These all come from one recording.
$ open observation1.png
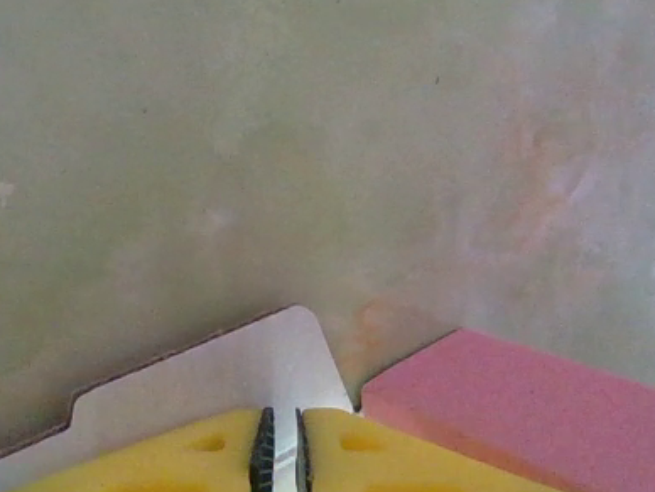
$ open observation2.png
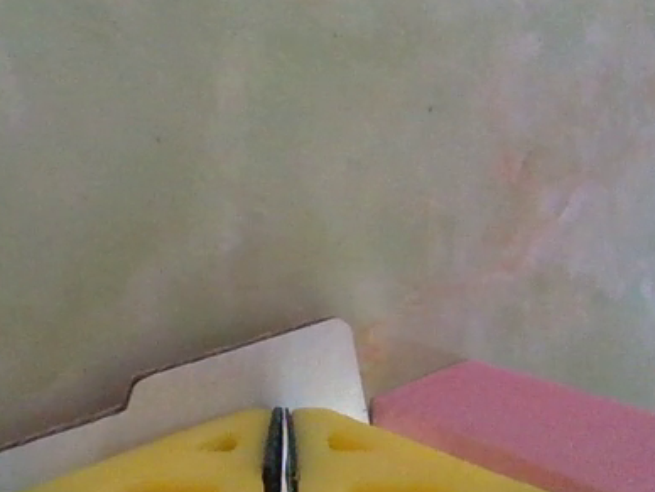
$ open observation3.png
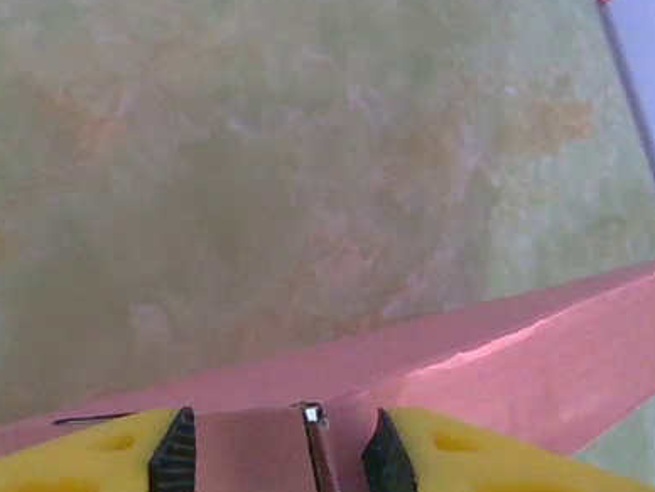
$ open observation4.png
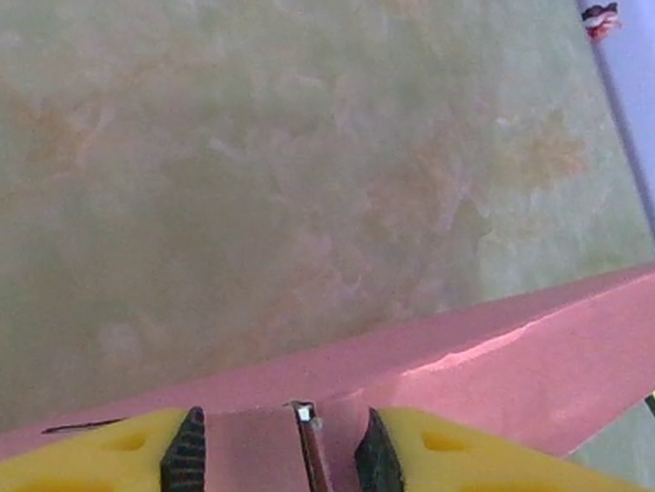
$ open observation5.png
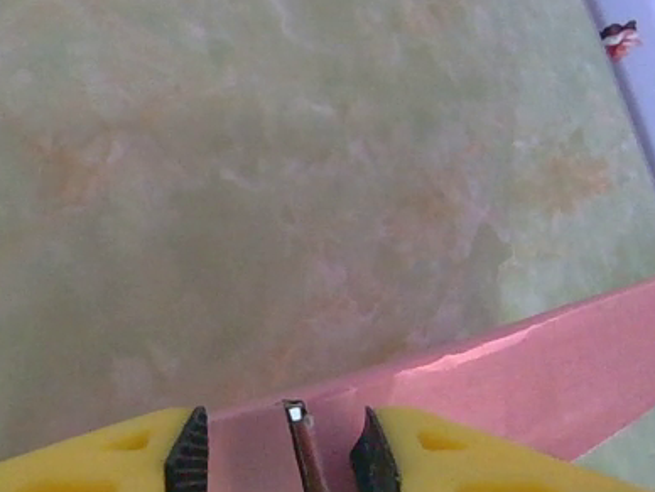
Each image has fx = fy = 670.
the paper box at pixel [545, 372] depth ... 13.8cm
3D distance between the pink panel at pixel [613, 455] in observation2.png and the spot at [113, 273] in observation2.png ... 7.1cm
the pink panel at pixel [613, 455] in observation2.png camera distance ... 9.5cm
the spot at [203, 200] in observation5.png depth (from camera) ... 24.8cm
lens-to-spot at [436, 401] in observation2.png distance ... 11.5cm
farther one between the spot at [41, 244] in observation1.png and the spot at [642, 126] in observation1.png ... the spot at [642, 126] in observation1.png
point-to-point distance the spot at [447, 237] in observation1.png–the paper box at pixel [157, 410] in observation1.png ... 6.1cm
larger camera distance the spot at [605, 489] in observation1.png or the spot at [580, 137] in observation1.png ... the spot at [580, 137] in observation1.png
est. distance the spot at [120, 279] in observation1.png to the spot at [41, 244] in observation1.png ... 1.1cm
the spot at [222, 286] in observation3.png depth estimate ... 24.2cm
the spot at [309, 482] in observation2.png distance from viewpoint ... 7.0cm
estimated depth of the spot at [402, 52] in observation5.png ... 36.9cm
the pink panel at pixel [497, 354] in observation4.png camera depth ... 12.9cm
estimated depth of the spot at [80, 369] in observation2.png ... 8.0cm
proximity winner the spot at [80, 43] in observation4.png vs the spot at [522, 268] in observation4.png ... the spot at [80, 43] in observation4.png
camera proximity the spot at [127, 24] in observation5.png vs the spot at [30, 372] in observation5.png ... the spot at [30, 372] in observation5.png
